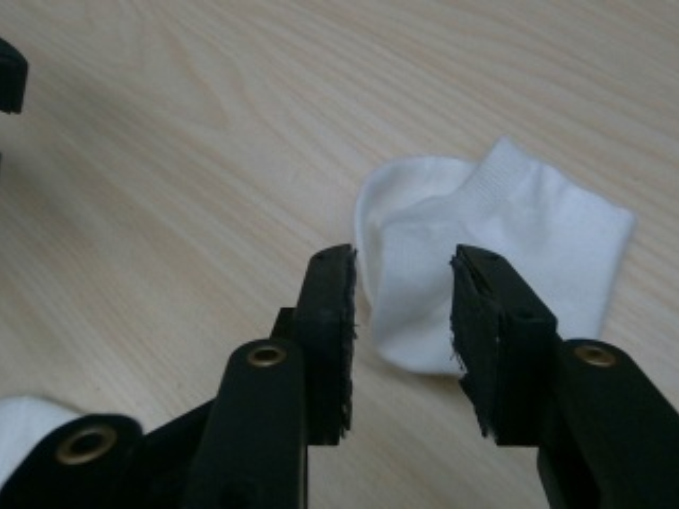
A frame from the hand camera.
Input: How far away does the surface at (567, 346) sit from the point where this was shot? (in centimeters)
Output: 6.9 cm.
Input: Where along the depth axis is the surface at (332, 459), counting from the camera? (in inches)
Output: 6.0 in.
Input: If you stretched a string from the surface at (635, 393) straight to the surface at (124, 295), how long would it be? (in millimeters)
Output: Close to 170 mm.
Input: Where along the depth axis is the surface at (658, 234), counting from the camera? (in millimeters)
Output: I'd estimate 173 mm.
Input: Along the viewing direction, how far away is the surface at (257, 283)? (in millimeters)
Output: I'd estimate 177 mm.
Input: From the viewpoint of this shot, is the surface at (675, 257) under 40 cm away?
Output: yes
